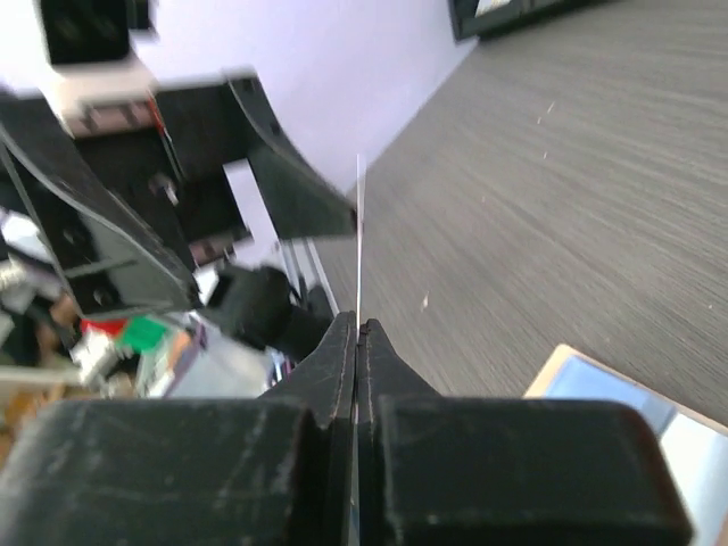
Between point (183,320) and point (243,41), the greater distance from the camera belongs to point (183,320).
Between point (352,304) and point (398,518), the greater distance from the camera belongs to point (352,304).
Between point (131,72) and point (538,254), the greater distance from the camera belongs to point (538,254).
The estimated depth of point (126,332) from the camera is 98.0 centimeters.
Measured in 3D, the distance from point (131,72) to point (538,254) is 32.5 centimeters.
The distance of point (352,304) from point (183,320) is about 48.4 centimeters.
